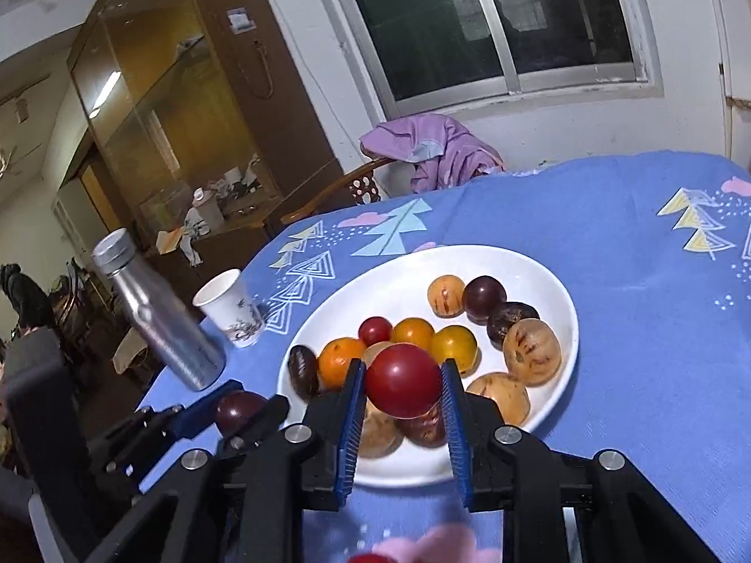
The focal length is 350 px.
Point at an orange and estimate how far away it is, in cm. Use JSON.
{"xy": [341, 351], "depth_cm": 27.6}
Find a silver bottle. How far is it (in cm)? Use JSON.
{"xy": [159, 315], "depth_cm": 31.9}
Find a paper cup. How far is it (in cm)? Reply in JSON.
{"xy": [225, 300], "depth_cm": 37.5}
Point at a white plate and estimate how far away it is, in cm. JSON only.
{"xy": [391, 290], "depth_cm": 37.3}
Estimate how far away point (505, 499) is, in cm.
6.4
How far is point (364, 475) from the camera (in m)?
0.193
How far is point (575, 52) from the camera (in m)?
0.992
